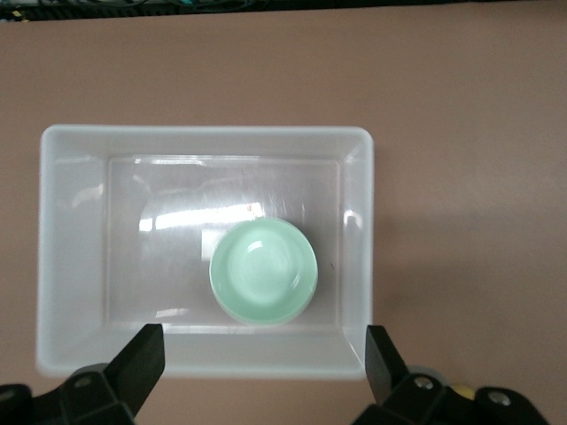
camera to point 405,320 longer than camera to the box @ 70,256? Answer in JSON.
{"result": true}
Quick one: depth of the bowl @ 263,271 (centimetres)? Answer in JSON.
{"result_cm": 42.9}
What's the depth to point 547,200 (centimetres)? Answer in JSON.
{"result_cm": 43.4}
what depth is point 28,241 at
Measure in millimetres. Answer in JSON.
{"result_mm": 428}
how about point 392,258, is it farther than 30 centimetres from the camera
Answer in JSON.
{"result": true}
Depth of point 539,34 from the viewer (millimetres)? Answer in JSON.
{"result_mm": 437}
